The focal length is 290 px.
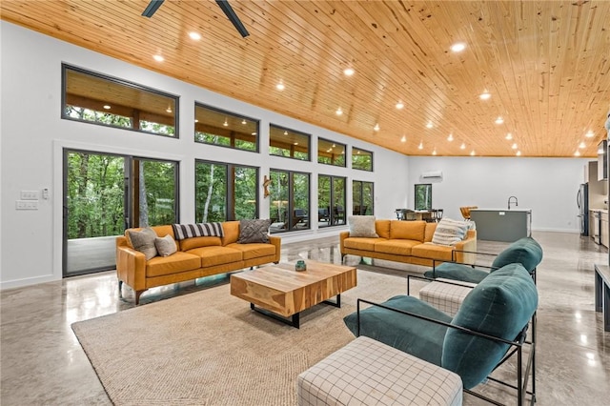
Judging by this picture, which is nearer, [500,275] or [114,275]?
[500,275]

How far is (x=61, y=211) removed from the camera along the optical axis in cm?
448

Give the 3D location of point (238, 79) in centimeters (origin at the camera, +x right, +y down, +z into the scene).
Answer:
(-127, -237, 557)

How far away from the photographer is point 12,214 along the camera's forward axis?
4.07m

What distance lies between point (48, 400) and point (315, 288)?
208cm

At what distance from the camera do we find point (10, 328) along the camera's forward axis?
2.79m

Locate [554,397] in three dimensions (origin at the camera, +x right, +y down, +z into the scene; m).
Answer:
(1.55, 1.21, 1.81)

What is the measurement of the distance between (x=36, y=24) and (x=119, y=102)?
1.43m

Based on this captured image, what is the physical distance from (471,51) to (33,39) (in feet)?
20.5

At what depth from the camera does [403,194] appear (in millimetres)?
13852

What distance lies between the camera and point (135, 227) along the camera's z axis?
536 centimetres

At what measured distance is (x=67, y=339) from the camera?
2.57m

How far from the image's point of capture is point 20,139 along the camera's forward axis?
4.12 m

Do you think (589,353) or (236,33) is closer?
(589,353)

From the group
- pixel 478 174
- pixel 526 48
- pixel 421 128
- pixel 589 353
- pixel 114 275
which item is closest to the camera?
pixel 589 353

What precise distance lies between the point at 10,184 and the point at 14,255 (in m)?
1.00

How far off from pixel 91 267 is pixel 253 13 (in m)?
4.69

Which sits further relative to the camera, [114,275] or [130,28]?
[114,275]

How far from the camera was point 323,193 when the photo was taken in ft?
31.3

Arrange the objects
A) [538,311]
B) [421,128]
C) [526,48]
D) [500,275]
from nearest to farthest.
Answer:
[500,275]
[538,311]
[526,48]
[421,128]

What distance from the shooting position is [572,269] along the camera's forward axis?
5066 mm

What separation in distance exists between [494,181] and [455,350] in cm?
1356

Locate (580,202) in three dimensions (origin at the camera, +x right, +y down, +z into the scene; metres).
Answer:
(9.22, -0.02, 9.69)
